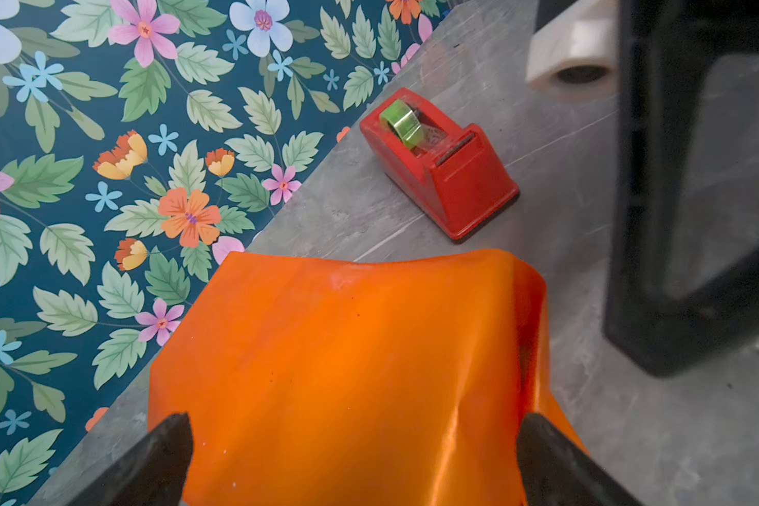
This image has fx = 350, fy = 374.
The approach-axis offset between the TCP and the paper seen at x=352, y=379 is 4.6 cm.
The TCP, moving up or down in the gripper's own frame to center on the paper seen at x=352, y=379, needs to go 2.9 cm down.
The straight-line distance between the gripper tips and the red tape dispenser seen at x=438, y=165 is 18.1 cm.
